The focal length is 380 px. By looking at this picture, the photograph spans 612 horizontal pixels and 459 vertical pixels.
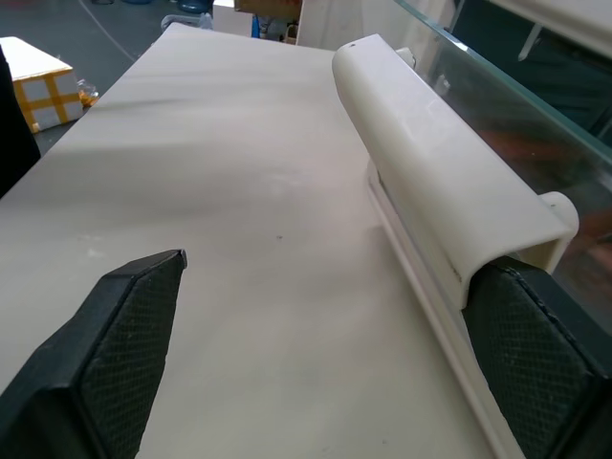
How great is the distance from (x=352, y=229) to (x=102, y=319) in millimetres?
234

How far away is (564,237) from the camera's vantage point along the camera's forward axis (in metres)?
0.09

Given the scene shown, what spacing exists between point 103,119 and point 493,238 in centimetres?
37.4

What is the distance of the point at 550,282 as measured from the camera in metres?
0.07

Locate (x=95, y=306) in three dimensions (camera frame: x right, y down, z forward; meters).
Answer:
(-0.037, 0.014, 0.067)

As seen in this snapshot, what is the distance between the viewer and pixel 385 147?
0.12 metres

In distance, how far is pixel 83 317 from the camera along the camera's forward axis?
65mm

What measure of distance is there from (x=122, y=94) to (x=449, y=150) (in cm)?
39.5

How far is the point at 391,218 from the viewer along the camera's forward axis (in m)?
0.29

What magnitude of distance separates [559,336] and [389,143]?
77mm

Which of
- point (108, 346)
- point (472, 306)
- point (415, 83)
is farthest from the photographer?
point (415, 83)

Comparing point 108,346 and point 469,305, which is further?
point 469,305

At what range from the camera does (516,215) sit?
0.287ft

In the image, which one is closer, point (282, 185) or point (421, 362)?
point (421, 362)

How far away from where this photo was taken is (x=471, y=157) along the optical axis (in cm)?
10.4

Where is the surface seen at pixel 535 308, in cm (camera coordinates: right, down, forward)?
(4.2, 1.4, 6.6)

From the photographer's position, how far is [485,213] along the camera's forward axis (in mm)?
89
